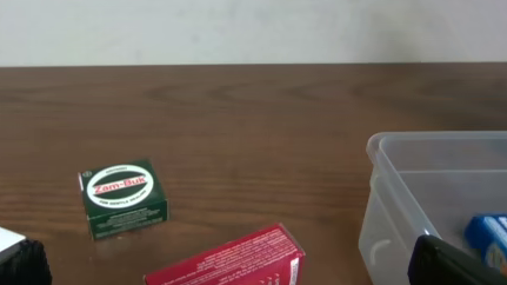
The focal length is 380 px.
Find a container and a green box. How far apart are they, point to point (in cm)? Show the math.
Container: pixel (448, 174), depth ≈ 28.9 cm
Green box: pixel (125, 199), depth ≈ 31.4 cm
Difference in the image plane ≈ 25.3 cm
Depth difference = 31.4 − 28.9 = 2.5 cm
Distance = √(difference in the image plane² + depth difference²) = √(25.3² + 2.5²) = 25.4 cm
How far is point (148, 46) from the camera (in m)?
0.596
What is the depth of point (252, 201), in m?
0.351
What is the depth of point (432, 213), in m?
0.309
